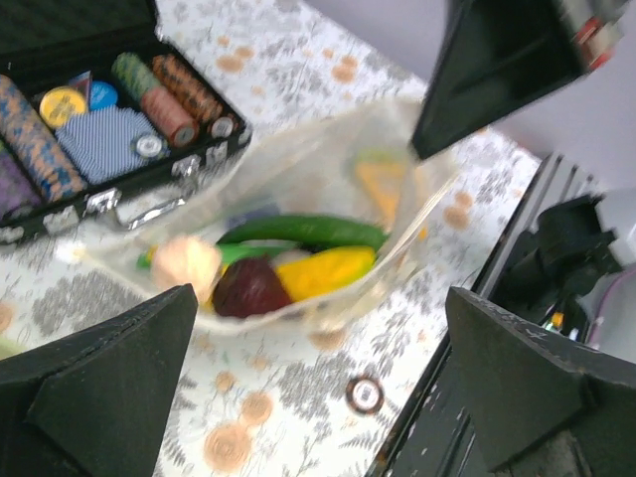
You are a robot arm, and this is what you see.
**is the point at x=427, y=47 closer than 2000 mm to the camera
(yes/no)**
yes

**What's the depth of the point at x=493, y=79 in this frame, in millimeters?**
about 215 mm

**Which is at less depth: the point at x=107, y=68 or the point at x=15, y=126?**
the point at x=15, y=126

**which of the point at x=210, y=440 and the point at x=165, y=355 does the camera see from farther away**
the point at x=210, y=440

